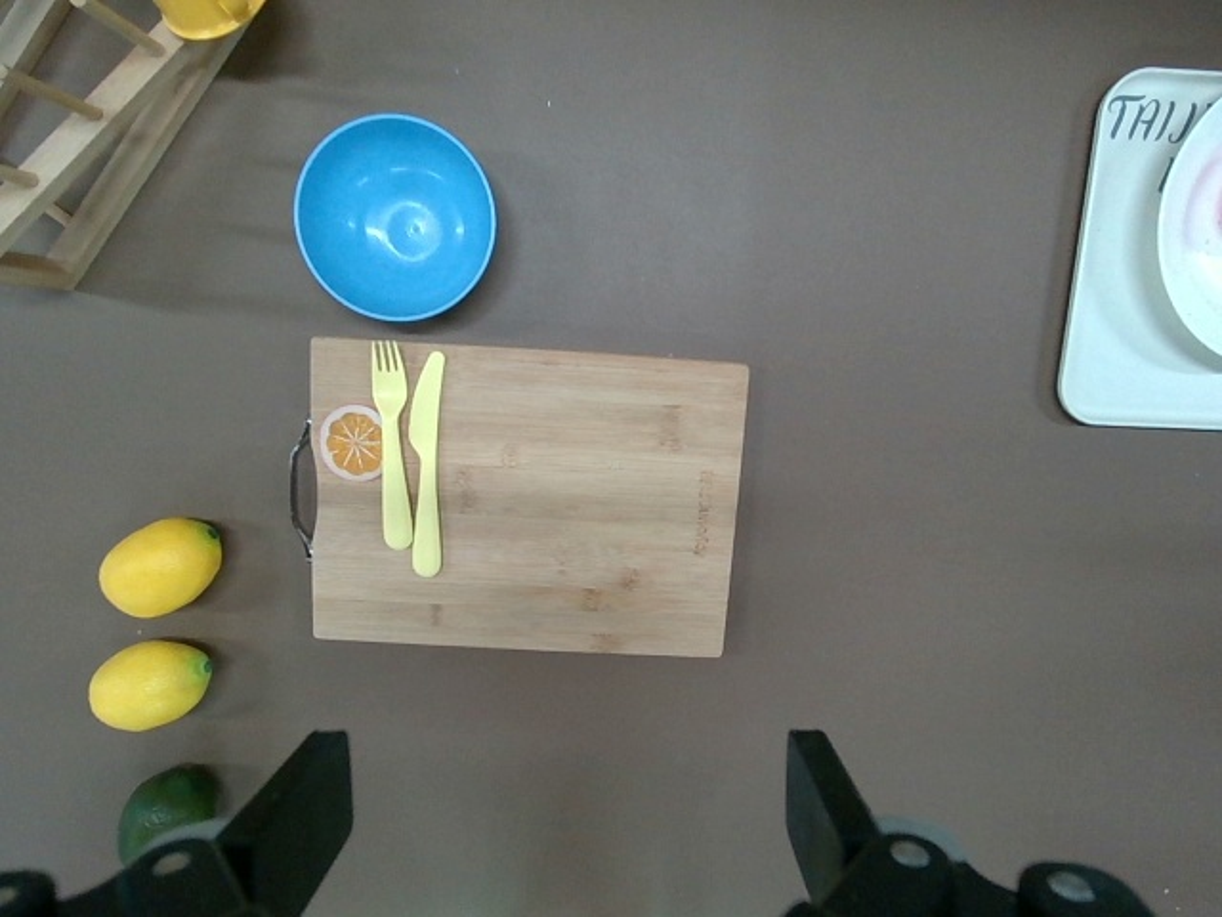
Prompt: Determine the physical width of the orange at pixel (350, 438).
[a] 7.4cm [b] 2.8cm [c] 4.5cm [d] 1.7cm
Response: c

Prompt: Depth reading at the orange at pixel (350, 438)?
[a] 55.8cm [b] 100.4cm
Response: a

